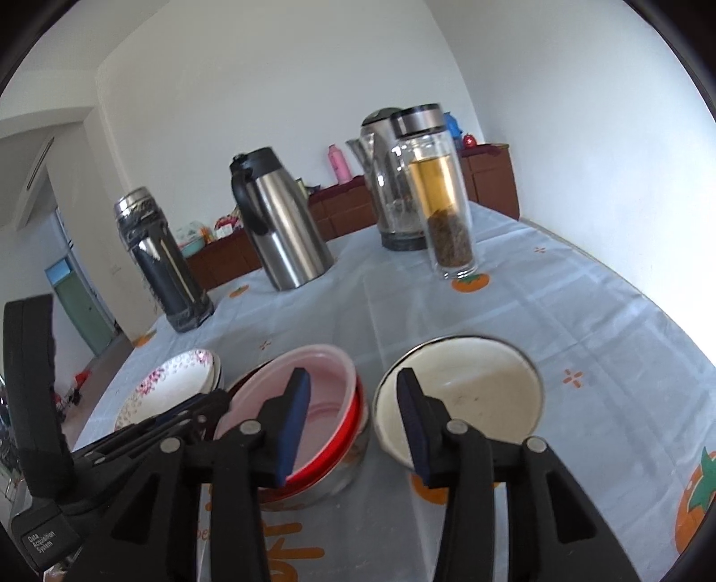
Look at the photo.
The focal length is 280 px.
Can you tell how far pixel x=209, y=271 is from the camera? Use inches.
That's 88.6 in.
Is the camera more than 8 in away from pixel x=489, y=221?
yes
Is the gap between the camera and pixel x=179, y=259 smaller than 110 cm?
yes
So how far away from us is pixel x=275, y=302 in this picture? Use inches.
18.5 in from the camera.
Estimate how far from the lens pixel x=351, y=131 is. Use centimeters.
Close to 204.3 cm.
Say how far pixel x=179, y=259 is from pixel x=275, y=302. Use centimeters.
My estimate is 23.1 cm.
